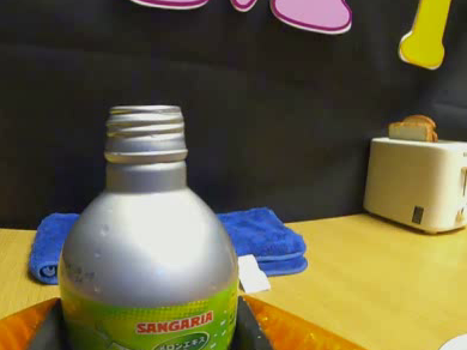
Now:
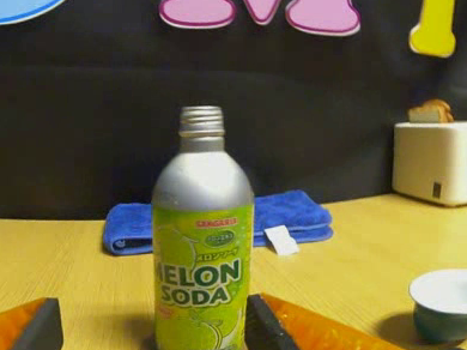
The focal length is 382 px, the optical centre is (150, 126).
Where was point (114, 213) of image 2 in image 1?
[46, 226]
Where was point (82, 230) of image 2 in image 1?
[6, 245]
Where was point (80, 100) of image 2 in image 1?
[11, 85]
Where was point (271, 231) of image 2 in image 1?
[238, 263]
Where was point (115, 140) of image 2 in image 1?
[50, 138]
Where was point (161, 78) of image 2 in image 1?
[112, 65]
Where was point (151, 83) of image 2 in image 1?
[100, 70]
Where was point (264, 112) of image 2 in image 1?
[229, 113]
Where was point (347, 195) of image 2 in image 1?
[315, 215]
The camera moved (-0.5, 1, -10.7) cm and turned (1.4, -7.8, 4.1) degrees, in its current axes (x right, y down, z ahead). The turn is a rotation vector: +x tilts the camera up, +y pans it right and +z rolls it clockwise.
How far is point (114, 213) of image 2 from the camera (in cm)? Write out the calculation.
Same point in image 1: (46, 226)
Lens distortion: too large to triangulate
Depth ≈ 58.4 cm
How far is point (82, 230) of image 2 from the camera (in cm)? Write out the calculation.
Same point in image 1: (6, 245)
Lens distortion: too large to triangulate
Depth ≈ 57.3 cm
